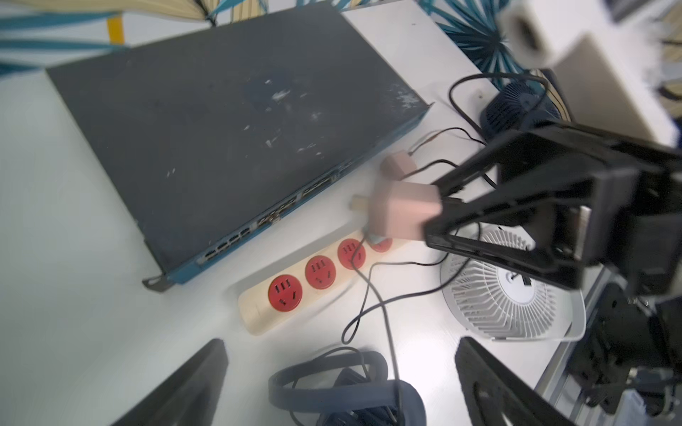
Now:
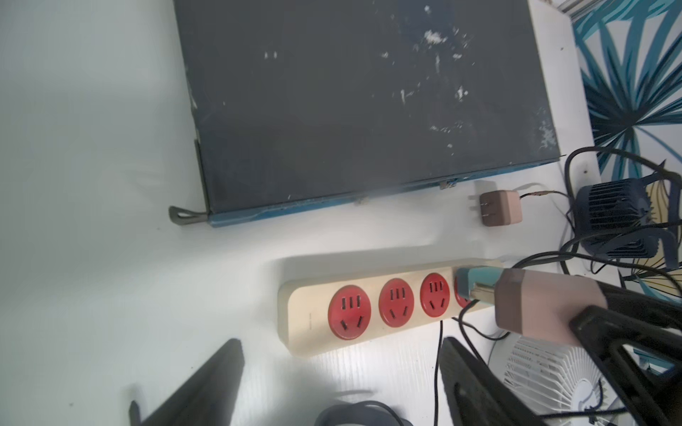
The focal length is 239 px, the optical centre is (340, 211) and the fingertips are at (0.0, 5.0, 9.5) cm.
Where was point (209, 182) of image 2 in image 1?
[159, 258]
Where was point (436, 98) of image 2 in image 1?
[295, 130]
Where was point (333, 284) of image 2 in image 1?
[266, 280]
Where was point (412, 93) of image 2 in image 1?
[276, 138]
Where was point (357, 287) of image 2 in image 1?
[285, 274]
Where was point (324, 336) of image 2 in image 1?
[271, 315]
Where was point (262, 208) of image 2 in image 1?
[197, 256]
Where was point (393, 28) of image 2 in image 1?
[247, 109]
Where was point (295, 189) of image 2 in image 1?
[213, 234]
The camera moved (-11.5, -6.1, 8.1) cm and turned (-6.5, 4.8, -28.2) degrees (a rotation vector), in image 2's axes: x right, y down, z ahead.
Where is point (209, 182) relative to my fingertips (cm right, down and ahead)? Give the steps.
Match in image 1: (159, 258)
Lens distortion: small
With the camera's turn undone = (159, 258) rotated by (6.5, -4.8, 28.2) degrees = (131, 131)
Disparity in x = 131 - 209 = -78 px
Pixels from centre = 131 - 340 = -209 px
Depth = (focal length · move right - pixels from centre · move ahead) / disparity = (239 · (-11.5) - (-209) · 8.1) / (-78) = (-2748.5 - (-1692.9)) / (-78) = -1055.6 / (-78) = 13.5 cm
Right of the camera = (x - centre x) · depth / focal length = (209 - 340) · 13.5 / 239 = -7.4 cm
Down from the camera = (y - centre y) · depth / focal length = (182 - 211) · 13.5 / 239 = -1.6 cm
Offset = (right, down, depth) - fingertips = (-7.4, -1.6, 13.5) - (0.0, 5.0, 9.5) = (-7.4, -6.6, 4.0) cm
Between the fingers? no
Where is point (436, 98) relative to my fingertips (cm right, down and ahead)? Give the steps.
Match in image 1: (295, 130)
Lens distortion: small
With the camera's turn undone = (295, 130) rotated by (6.5, -4.8, 28.2) degrees = (326, 81)
Disparity in x = 326 - 436 = -110 px
Pixels from centre = 326 - 340 = -14 px
Depth = (focal length · move right - pixels from centre · move ahead) / disparity = (239 · (-11.5) - (-14) · 8.1) / (-110) = (-2748.5 - (-113.4)) / (-110) = -2635.1 / (-110) = 24.0 cm
Right of the camera ≈ 9.6 cm
Down from the camera ≈ -10.7 cm
Offset = (right, down, depth) - fingertips = (9.6, -10.7, 24.0) - (0.0, 5.0, 9.5) = (9.6, -15.7, 14.5) cm
Between the fingers? no
